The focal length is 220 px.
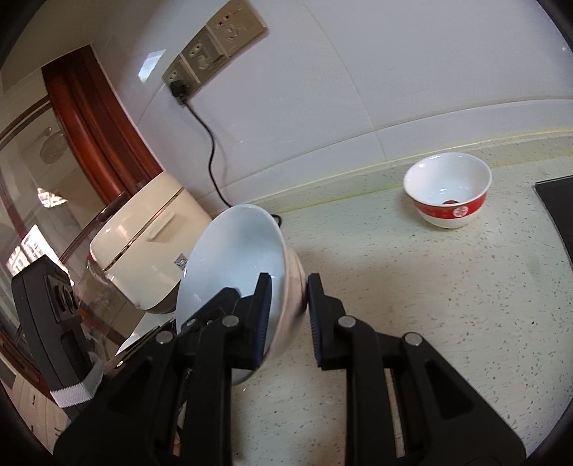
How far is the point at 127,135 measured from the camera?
0.461 m

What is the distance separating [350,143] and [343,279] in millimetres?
206

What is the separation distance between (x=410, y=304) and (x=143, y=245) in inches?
15.74

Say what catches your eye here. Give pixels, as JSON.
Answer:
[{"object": "red band", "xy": [438, 211]}]

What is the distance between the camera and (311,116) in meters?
0.311

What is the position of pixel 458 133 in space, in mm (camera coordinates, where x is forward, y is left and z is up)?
(223, -243, 131)

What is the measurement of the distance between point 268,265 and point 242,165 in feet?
1.068

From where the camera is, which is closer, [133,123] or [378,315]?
[378,315]

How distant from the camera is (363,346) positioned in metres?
0.062

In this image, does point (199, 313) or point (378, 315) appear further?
point (378, 315)

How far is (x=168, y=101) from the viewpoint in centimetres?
38.0

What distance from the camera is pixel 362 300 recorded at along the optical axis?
0.673ft

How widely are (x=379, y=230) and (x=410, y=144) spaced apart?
14.0 centimetres

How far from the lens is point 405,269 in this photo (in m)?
0.203

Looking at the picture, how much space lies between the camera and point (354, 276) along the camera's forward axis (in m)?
0.235

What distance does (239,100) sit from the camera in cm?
33.1

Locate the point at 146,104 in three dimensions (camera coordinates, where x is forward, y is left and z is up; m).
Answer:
(0.406, 0.359, 0.304)

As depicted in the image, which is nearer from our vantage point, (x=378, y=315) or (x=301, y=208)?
(x=378, y=315)
